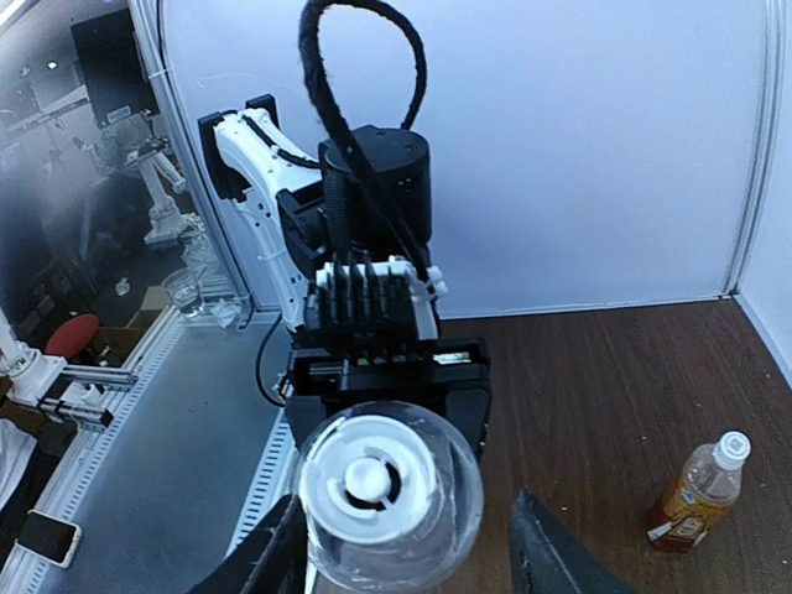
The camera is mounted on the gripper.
> from the fingertips to the bottle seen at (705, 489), what's the x, y, z offset in cm? axes are x right, y down, z forward.
(27.1, 12.0, 18.7)
